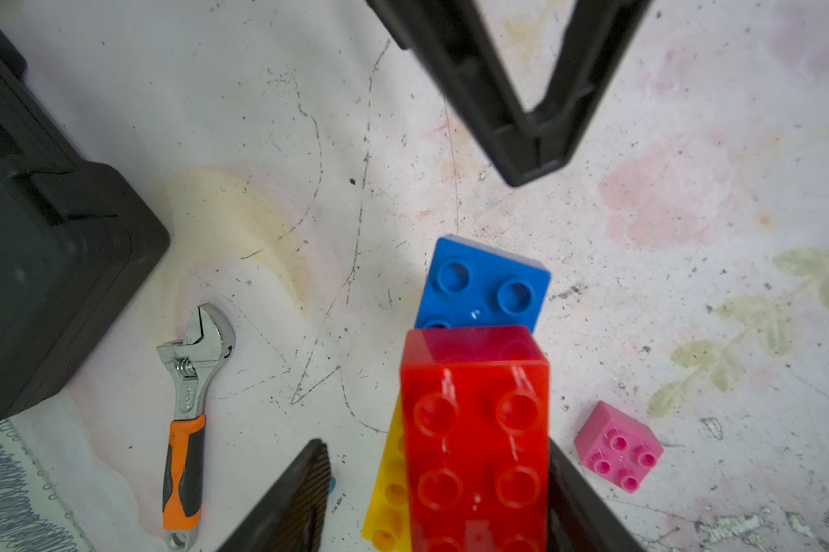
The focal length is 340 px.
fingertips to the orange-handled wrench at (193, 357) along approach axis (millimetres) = 124
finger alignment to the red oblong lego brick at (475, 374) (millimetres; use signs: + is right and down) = (9, -38)
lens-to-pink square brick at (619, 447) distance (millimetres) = 184
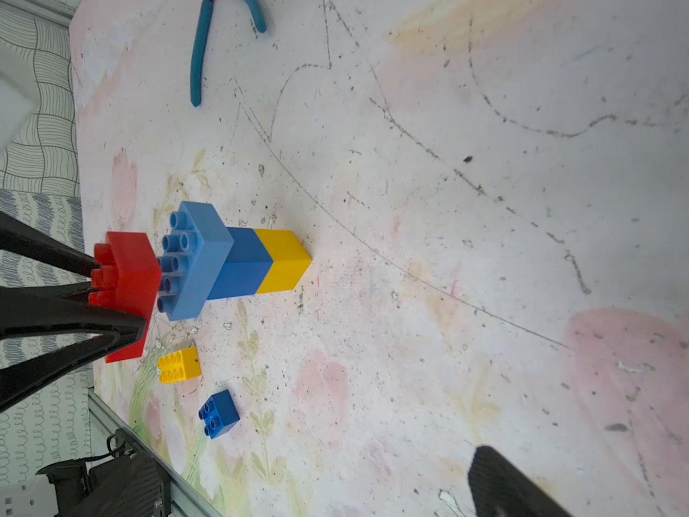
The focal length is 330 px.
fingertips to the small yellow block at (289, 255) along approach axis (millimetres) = 153
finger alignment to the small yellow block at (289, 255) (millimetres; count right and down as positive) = (-16, 0)
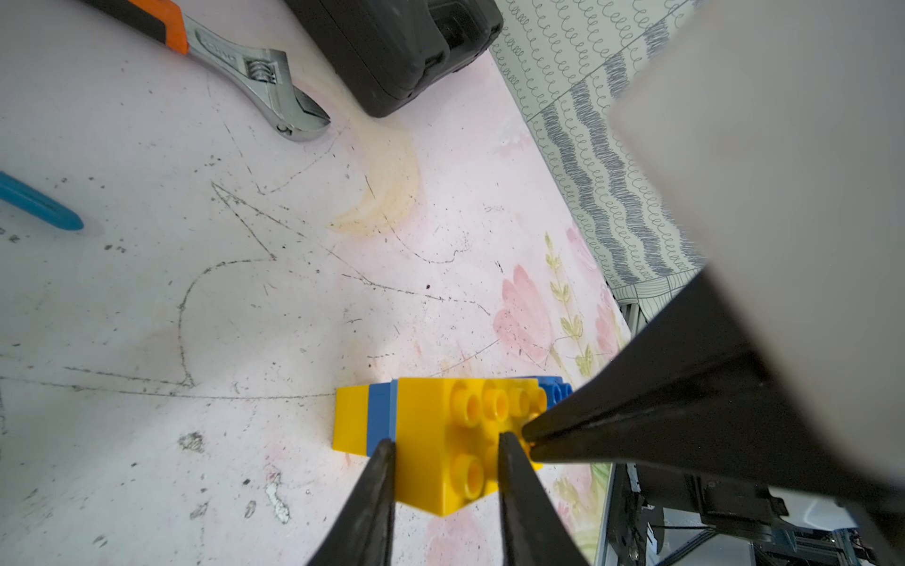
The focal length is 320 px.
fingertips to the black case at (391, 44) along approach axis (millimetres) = 207
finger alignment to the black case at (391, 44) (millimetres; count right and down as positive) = (-38, -123)
